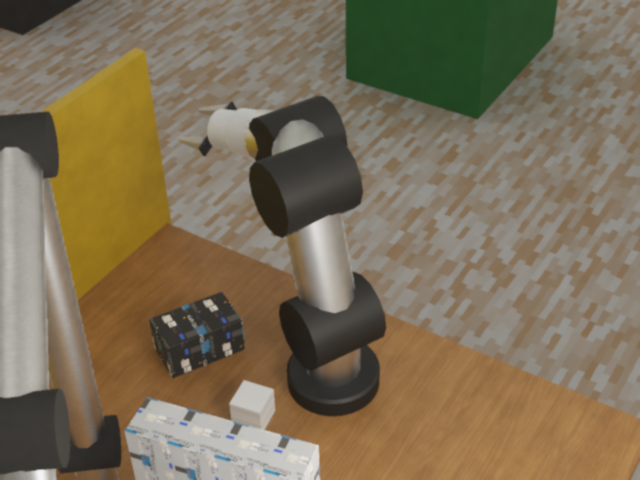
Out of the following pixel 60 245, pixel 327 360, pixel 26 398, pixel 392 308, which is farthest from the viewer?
pixel 392 308

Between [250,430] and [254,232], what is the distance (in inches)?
73.23

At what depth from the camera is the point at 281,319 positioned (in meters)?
1.45

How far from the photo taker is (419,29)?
3244 mm

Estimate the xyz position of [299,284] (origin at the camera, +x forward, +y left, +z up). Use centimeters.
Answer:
(138.3, 2.8, -6.0)

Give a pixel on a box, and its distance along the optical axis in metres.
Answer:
(197, 334), 1.509 metres

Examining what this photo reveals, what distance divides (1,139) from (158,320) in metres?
0.62

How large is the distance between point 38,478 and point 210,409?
0.67 metres

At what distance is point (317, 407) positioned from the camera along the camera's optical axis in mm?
1456

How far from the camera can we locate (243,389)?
1.45m

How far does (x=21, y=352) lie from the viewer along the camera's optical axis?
837 mm

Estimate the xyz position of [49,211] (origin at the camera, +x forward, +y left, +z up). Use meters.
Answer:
(1.021, 0.269, 0.028)

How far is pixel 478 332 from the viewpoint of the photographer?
2592 millimetres

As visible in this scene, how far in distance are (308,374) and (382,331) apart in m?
0.14

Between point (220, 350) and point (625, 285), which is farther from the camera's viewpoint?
point (625, 285)

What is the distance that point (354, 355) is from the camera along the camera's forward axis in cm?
144.4

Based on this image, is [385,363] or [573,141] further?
[573,141]

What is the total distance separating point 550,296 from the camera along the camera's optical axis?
2.69 meters
